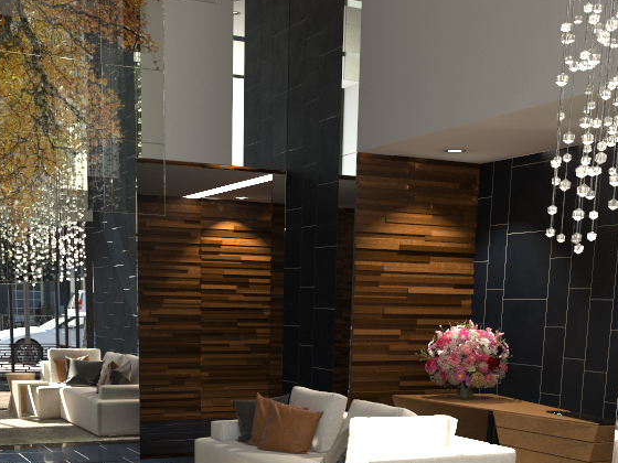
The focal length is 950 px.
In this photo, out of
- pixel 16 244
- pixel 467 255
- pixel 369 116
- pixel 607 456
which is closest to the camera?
pixel 607 456

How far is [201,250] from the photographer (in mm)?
12547

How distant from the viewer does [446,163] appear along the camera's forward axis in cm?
909

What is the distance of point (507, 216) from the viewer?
8.86m

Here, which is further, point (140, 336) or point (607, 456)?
point (140, 336)

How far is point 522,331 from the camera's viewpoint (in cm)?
851

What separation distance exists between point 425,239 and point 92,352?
3.23m

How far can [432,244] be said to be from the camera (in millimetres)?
9008

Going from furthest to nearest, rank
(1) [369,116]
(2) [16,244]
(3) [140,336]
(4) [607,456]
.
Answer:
(3) [140,336] > (1) [369,116] > (2) [16,244] > (4) [607,456]

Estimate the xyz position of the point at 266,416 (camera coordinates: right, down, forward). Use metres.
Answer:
(-0.32, 1.38, 7.25)

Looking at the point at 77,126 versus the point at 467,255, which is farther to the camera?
the point at 467,255

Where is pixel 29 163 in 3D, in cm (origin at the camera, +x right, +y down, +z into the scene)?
(-219, -51, 782)

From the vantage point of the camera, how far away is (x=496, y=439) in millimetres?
8665

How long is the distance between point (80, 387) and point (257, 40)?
12.1 feet

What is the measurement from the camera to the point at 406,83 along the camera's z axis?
8.08 metres

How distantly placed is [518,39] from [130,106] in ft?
10.2

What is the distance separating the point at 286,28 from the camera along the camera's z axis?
9.97 meters

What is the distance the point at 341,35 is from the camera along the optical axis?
29.7 ft

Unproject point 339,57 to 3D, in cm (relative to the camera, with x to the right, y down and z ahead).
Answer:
(26, -144, 907)

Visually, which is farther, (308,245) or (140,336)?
(140,336)

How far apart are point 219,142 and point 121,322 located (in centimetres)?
194

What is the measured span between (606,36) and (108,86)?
5.03 meters

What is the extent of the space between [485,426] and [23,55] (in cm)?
495
